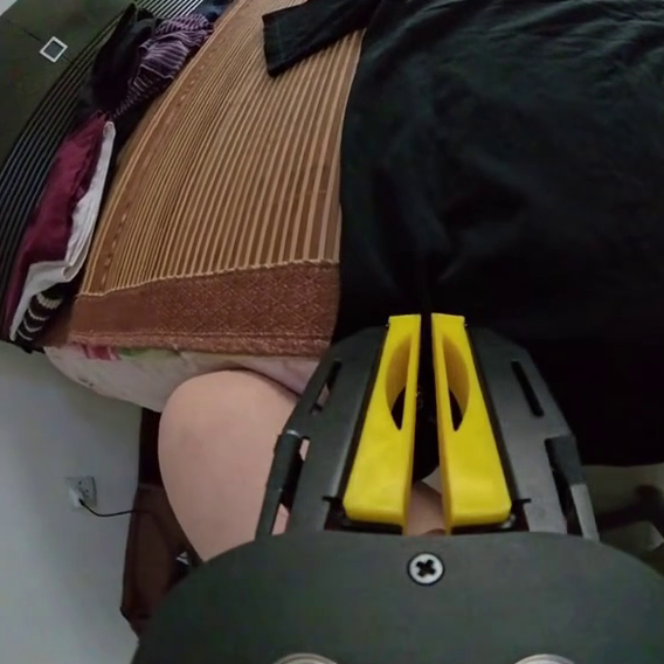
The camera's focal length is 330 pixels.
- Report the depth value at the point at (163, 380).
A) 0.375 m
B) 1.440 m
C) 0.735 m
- A)
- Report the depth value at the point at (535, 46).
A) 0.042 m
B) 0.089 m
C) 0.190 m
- C)
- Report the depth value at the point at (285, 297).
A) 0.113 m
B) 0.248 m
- B)
